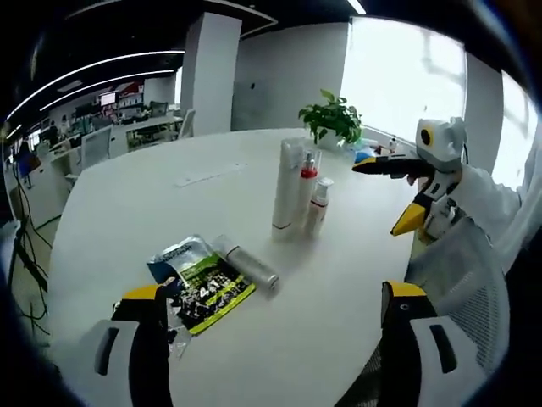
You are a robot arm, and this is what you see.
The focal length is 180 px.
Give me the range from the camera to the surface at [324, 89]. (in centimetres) 222 centimetres from the camera.
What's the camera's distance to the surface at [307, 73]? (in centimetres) Maybe 226 centimetres.
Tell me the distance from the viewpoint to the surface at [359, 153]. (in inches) About 33 inches.
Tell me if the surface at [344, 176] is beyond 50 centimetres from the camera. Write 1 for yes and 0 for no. 1
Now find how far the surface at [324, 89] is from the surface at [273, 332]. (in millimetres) Roughly 2865 millimetres.
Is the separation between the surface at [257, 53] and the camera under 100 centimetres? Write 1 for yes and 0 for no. 0
